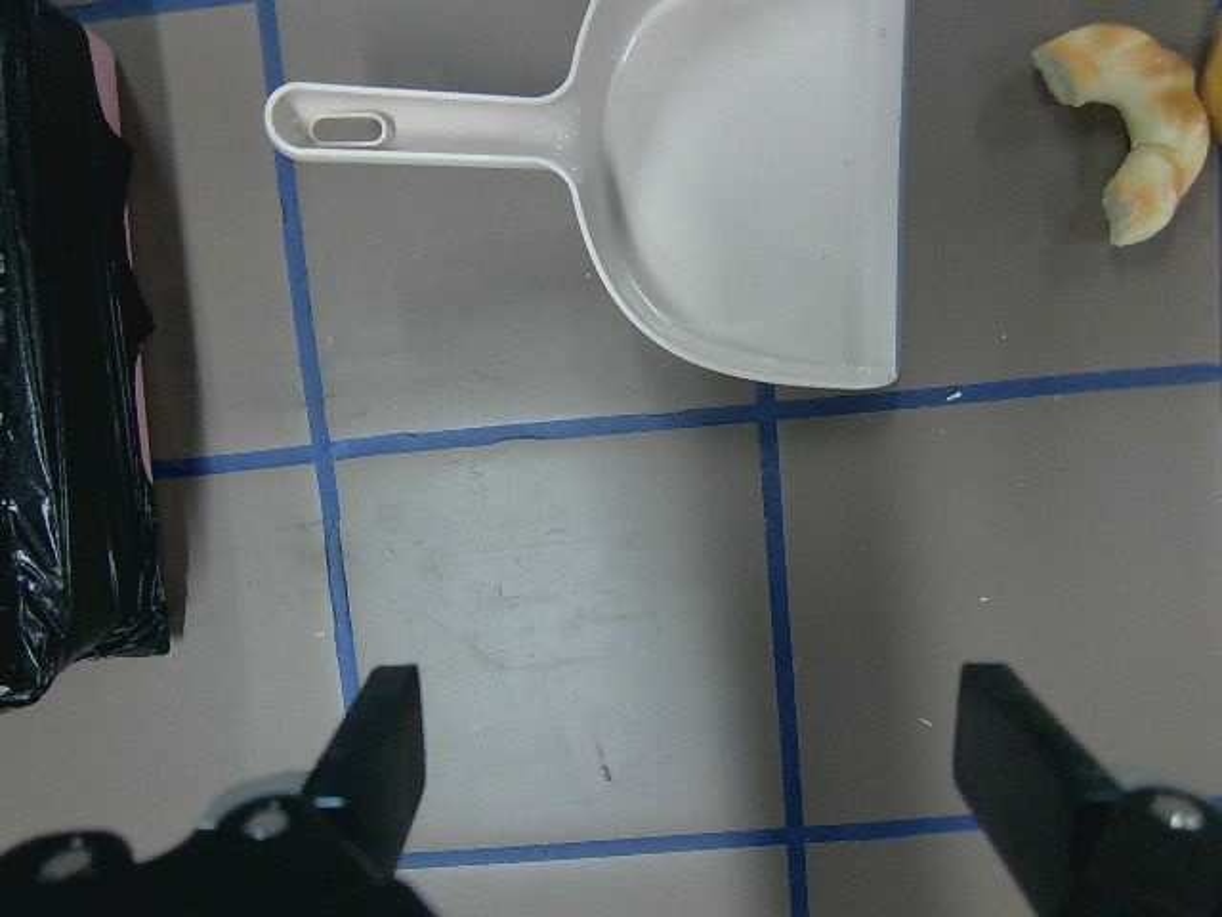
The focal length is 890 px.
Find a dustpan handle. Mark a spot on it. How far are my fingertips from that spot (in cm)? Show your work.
Where the fingertips would meet: pixel (690, 673), depth ~ 15.9 cm
Dustpan handle: pixel (316, 123), depth ~ 37.8 cm
Ahead = object depth - fingertip depth = 37.8 - 15.9 = 21.9 cm
Right of the fingertips ~ -14.3 cm
Down from the fingertips ~ -18.0 cm
Total distance = sqrt(ahead**2 + right**2 + down**2) = sqrt(21.9**2 + (-14.3)**2 + (-18.0)**2) = 31.8 cm
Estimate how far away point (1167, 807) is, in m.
0.097
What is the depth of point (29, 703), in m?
0.383
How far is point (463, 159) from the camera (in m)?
0.382
